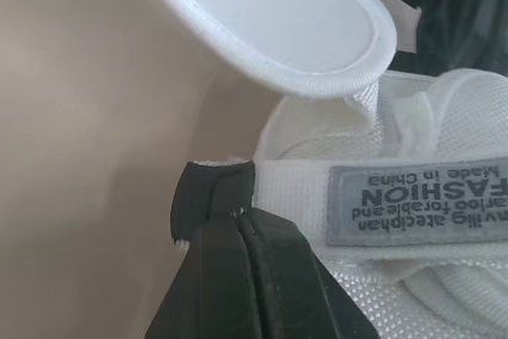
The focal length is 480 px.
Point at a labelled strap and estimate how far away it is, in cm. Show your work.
Location: (441, 203)
Endpoints: (419, 159), (426, 258)
Size in pixels = √((426 − 419)² + (258 − 159)²) = 99 px
True size ≈ 1.8 cm
Distance = focal length × true size / size in pixels = 480 × 1.8 / 99 = 8.7 cm
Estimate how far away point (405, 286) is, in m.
0.09
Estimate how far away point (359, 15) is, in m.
0.11
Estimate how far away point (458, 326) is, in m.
0.09
